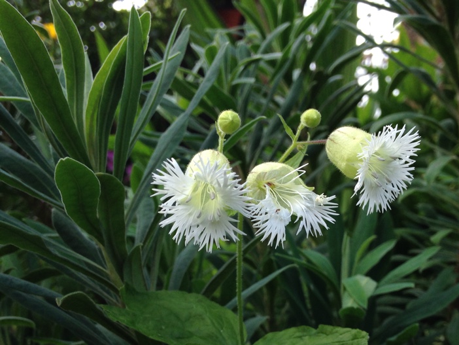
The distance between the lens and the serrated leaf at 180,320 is 10.4 in.
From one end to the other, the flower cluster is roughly 3.6 in.
